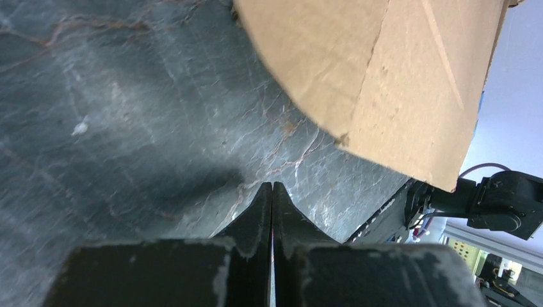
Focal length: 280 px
### Which lies at a shorter distance from the camera: pixel (215,255) or pixel (66,141)?
pixel (215,255)

### Is pixel (48,61) more remote from the camera than pixel (526,109)? Answer yes or no.
no

### Depth estimate for pixel (522,41), please.
0.562 meters

### Quick one: depth of pixel (18,140)?
0.079 meters

### From this vantage point, how far off is pixel (200,215)?
0.134 meters

